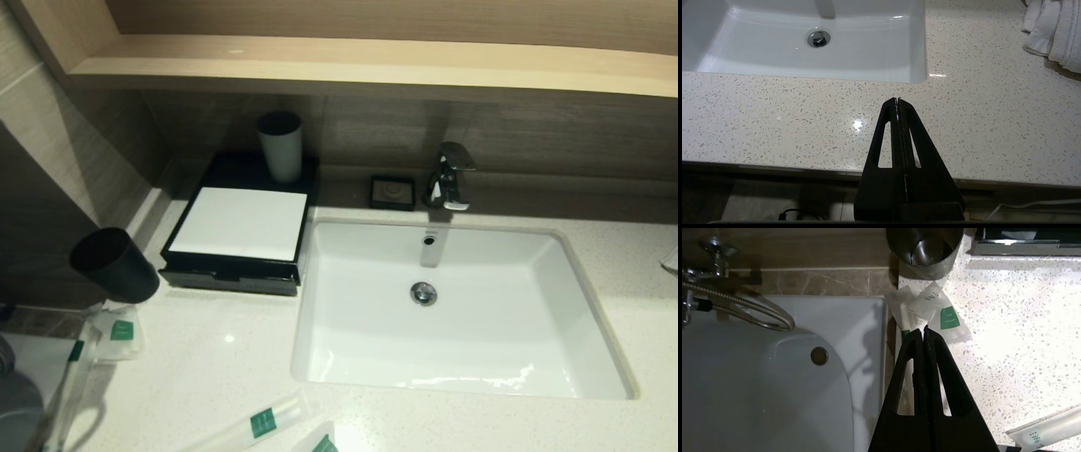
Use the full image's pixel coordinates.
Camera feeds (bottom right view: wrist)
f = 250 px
Query: How far is the spot at pixel (x=855, y=262) away from the dark round cup at (x=925, y=238)? [centimetres] Format: JSON
Result: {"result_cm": 28.6}
Query: How far is the spot at pixel (x=726, y=261) away from the spot at pixel (x=756, y=230)? [centimetres] Format: JSON
Result: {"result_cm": 15.6}
Query: If I'm looking through this camera, how far away is the dark round cup at (x=925, y=238)? [centimetres] Format: JSON
Result: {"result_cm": 34.7}
Query: Check which of the spot at pixel (x=855, y=262) and the spot at pixel (x=991, y=376) is farther from the camera. Format: JSON
Result: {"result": "spot at pixel (x=855, y=262)"}
Query: Given the spot at pixel (x=726, y=261) and the spot at pixel (x=859, y=278), return the one farther from the camera. Format: JSON
Result: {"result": "spot at pixel (x=859, y=278)"}
Query: Checking: how far is the spot at pixel (x=991, y=376) from the spot at pixel (x=859, y=278)? [centimetres] Format: JSON
Result: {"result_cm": 43.3}
Query: For the log: distance between the spot at pixel (x=772, y=441) and the spot at pixel (x=1076, y=281)? [centimetres] Format: JSON
Result: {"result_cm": 113.0}
